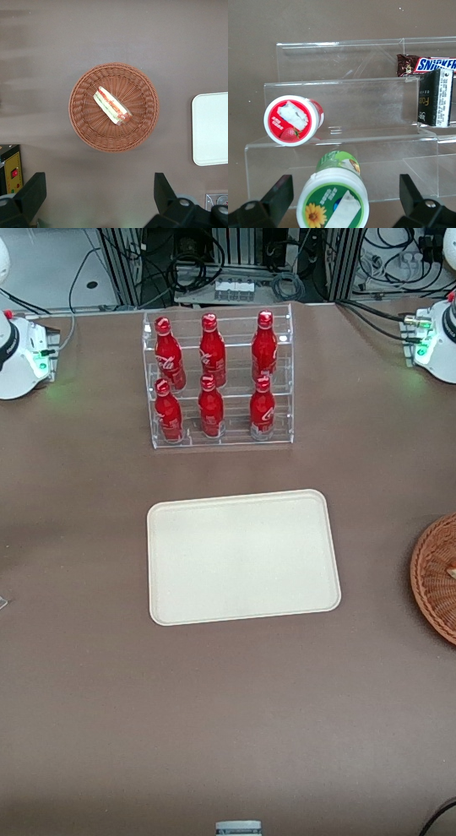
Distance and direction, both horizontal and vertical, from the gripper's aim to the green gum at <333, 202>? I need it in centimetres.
0.8 to the left, 0.8 down
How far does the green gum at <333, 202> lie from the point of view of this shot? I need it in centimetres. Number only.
13.3
